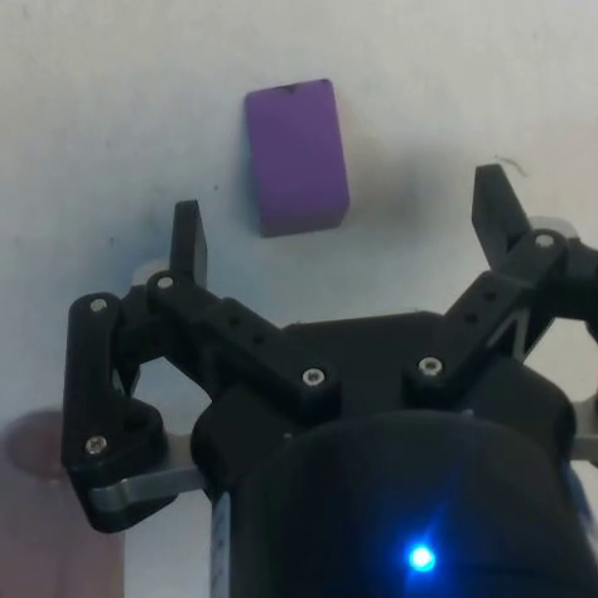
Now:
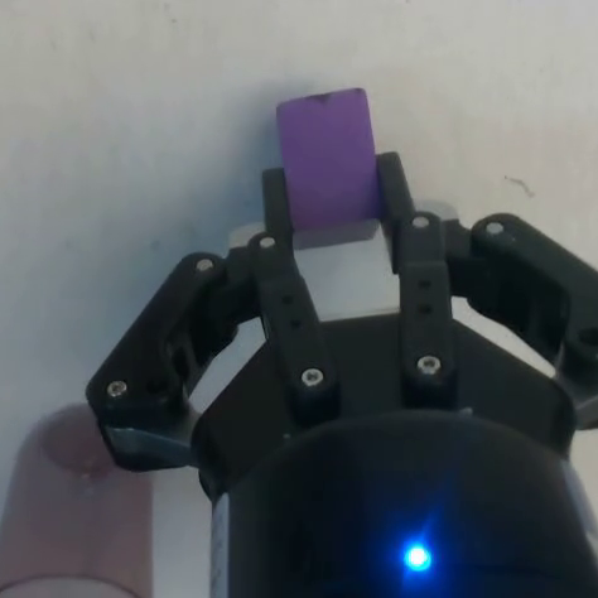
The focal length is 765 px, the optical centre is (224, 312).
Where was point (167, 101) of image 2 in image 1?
[116, 85]
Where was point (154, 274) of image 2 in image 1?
[115, 272]
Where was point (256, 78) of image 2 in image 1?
[216, 57]
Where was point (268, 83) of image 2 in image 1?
[229, 62]
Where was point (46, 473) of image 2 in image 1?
[9, 485]
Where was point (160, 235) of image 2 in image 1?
[119, 231]
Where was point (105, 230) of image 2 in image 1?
[57, 227]
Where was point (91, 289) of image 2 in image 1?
[47, 290]
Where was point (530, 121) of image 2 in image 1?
[523, 96]
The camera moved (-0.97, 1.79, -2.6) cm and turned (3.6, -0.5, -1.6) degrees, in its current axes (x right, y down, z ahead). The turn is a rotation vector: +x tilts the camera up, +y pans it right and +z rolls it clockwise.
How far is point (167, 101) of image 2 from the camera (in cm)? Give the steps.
Match in image 1: (116, 85)
Lens distortion: small
With the camera's turn undone = (116, 85) rotated by (-3.6, 0.5, 1.6) degrees = (130, 134)
Parallax in x = 130 - 167 = -37 px
Pixels from centre = 130 - 224 = -94 px
Depth = (focal length * move right - pixels from centre * move ahead) / parallax = (765 * (-0.97) - (-94) * (-2.6)) / (-37) = (-742.05 - 244.4) / (-37) = -986.45 / (-37) = 26.7 cm
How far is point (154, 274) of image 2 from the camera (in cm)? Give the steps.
Match in image 1: (115, 272)
Lens distortion: small
With the camera's turn undone = (115, 272) rotated by (-3.6, 0.5, 1.6) degrees = (122, 317)
Parallax in y = 317 - 274 = 43 px
Pixels from centre = 317 - 312 = 5 px
Depth = (focal length * move down - pixels from centre * move ahead) / parallax = (765 * 1.79 - 5 * (-2.6)) / 43 = (1369.35 - (-13)) / 43 = 1382.35 / 43 = 32.1 cm
